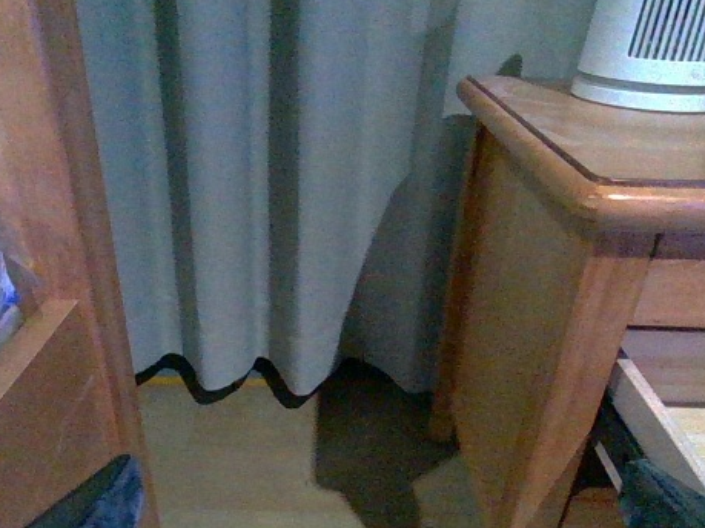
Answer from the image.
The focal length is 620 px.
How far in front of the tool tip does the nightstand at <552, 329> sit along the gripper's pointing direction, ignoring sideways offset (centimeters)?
Roughly 28.9 cm.

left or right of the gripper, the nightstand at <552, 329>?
Right.

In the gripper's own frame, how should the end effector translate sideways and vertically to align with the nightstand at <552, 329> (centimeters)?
Right by 14.7 cm, down by 12.4 cm.

